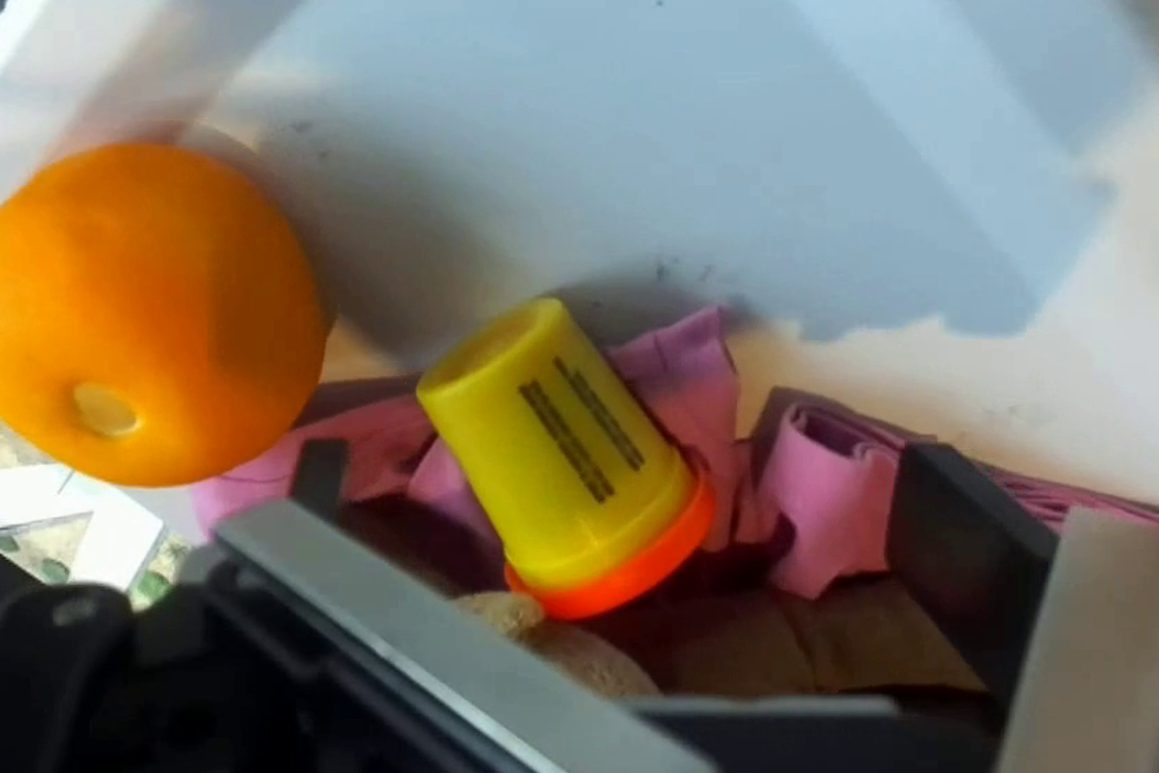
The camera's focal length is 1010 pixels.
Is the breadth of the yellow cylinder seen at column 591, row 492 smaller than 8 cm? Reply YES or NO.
YES
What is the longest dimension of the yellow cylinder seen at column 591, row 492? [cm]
Measured end to end, the yellow cylinder seen at column 591, row 492 is approximately 6.4 cm.
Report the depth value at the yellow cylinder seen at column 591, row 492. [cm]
The distance between the lens and the yellow cylinder seen at column 591, row 492 is 20.5 cm.
